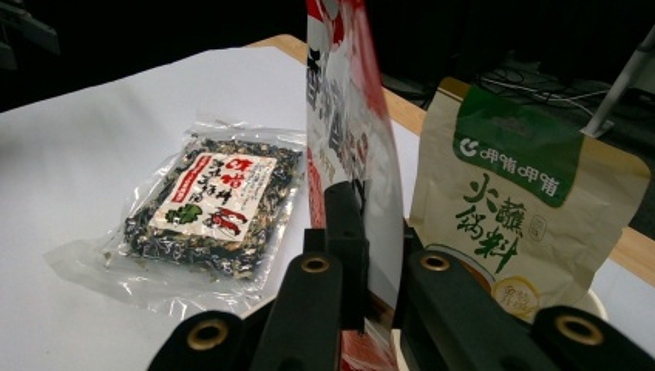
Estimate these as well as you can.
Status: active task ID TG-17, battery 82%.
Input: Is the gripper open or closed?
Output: The gripper is closed on a thin packet.
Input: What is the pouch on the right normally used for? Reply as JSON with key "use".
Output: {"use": "holding hot pot dipping sauce"}
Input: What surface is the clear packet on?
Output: It is lying on a white tabletop.
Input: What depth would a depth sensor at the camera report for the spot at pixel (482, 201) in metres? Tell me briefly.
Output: The spot at pixel (482, 201) is at a depth of 0.221 m.
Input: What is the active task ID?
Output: The active task ID is TG-17.
